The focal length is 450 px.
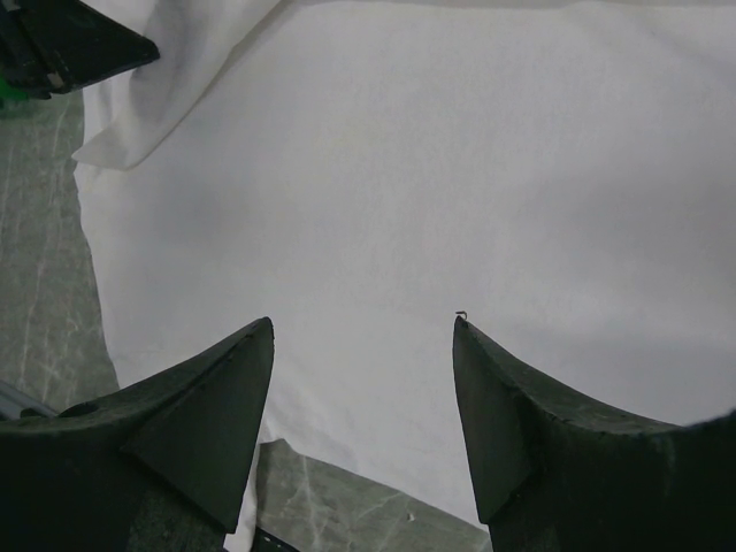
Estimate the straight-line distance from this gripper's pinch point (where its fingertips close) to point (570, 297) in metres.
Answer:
0.14

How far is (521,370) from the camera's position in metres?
0.10

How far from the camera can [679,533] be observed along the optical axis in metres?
0.04

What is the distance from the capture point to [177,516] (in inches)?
3.14

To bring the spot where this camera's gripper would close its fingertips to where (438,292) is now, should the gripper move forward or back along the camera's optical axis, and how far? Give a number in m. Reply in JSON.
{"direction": "forward", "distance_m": 0.128}

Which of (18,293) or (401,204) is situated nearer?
(401,204)

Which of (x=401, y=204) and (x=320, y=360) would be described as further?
(x=320, y=360)

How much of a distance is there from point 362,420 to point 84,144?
0.39 m

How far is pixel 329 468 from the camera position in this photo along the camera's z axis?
338 millimetres

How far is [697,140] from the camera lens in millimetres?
205

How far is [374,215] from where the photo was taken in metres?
0.29

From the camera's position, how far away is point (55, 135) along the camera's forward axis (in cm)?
48.2

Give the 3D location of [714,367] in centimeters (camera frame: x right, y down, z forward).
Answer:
(15.9, 4.4, 21.1)

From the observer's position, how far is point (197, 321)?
0.39 meters

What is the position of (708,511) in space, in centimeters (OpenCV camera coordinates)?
(2.8, 2.0, 3.8)

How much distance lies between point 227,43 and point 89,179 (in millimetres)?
224

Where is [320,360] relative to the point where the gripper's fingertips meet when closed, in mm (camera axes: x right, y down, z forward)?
(-36, 44, 179)

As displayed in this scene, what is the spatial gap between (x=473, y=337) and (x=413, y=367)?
175mm

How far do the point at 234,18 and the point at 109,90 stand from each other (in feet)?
0.56

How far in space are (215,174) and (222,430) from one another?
303 mm

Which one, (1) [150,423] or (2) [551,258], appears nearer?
(1) [150,423]

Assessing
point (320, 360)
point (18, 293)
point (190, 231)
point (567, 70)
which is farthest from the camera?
point (18, 293)

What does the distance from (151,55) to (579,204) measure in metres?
0.34

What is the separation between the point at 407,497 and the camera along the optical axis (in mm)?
305

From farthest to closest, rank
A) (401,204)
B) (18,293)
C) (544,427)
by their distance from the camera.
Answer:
(18,293) > (401,204) > (544,427)

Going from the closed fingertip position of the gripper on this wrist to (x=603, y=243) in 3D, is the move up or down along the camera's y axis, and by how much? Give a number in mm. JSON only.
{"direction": "up", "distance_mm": 34}

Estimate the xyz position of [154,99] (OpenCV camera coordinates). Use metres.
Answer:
(-0.195, -0.153, 0.394)
